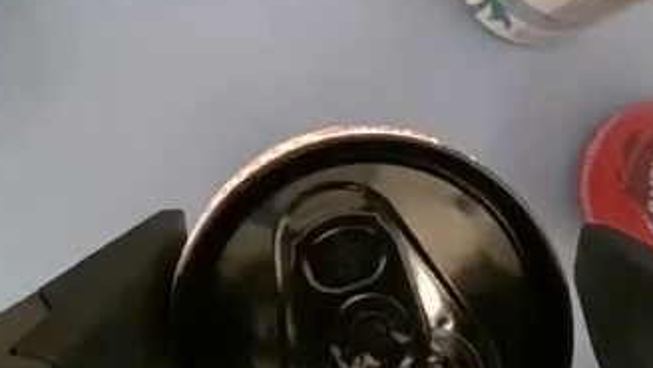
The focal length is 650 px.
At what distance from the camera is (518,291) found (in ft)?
0.301

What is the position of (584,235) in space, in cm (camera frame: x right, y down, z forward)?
(4.2, 0.8, 10.4)

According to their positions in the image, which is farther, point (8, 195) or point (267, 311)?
point (8, 195)

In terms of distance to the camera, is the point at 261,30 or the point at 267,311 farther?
the point at 261,30

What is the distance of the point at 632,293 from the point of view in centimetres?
8.9

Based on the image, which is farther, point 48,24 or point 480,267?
point 48,24

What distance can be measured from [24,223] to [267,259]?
182 mm

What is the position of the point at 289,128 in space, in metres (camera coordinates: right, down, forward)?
(-0.014, -0.021, 0.242)

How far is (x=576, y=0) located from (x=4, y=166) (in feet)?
0.668

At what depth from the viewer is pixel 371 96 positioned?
242 mm

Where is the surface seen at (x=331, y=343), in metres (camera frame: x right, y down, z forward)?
(0.001, 0.022, 0.090)

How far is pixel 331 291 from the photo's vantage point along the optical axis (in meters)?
0.089

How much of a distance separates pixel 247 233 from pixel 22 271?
0.184 metres

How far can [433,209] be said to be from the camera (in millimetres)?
91

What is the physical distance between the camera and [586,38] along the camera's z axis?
244mm

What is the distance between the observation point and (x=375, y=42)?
242 millimetres

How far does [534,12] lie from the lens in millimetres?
196

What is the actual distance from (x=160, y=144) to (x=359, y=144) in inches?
6.52

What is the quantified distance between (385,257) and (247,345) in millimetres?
22

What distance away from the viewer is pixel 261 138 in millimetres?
241

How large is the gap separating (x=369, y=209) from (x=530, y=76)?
0.577 feet
